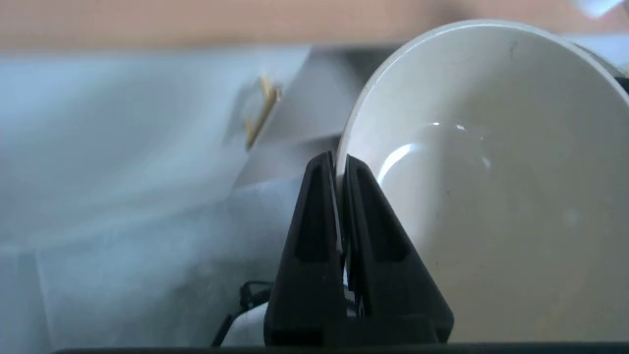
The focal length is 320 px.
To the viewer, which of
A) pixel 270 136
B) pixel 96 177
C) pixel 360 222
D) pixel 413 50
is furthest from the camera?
pixel 270 136

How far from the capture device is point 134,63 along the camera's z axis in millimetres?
205

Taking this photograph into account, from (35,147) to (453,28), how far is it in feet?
1.06

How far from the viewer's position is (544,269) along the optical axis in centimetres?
15.1

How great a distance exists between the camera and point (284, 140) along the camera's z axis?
61.3 cm

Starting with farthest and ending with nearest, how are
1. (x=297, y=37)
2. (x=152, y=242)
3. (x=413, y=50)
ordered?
(x=152, y=242), (x=297, y=37), (x=413, y=50)

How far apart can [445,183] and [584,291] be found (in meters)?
0.07

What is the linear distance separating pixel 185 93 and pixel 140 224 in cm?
68.3

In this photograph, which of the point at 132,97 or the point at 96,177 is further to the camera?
the point at 96,177

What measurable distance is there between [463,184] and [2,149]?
0.34 m

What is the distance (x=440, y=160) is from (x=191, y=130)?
0.28 meters

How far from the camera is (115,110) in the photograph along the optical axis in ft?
0.84

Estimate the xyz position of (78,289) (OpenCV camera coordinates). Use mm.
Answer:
(-555, 260, 742)

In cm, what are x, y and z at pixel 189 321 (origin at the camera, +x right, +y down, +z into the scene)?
(-32.6, 36.9, 82.6)

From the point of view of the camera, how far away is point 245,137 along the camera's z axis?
18.01 inches

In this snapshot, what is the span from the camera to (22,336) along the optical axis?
58.3 cm

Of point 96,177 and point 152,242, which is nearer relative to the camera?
point 96,177

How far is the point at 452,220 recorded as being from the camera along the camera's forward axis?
164 millimetres

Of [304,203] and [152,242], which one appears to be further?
[152,242]

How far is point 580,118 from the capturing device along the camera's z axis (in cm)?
14.4

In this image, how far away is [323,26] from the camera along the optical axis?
220mm

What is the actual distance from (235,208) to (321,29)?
0.79 m

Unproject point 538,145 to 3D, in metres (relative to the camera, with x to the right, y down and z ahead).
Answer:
(0.111, -0.017, 0.157)
